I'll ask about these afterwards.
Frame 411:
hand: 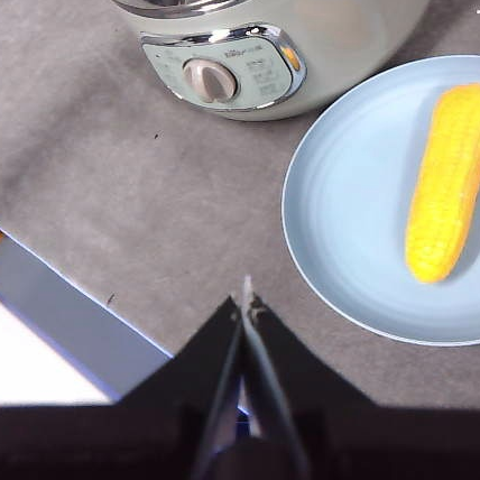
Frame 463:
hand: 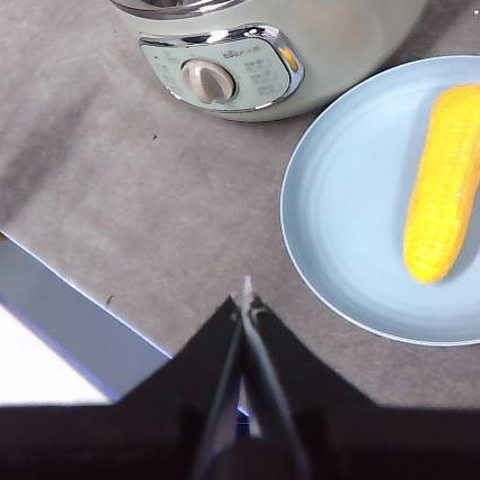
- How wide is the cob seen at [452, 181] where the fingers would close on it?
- 1.4 inches.
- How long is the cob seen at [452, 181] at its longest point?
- 5.1 inches.
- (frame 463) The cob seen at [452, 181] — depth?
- 11.8 inches.
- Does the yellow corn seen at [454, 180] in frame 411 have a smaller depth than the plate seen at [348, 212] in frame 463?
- Yes.
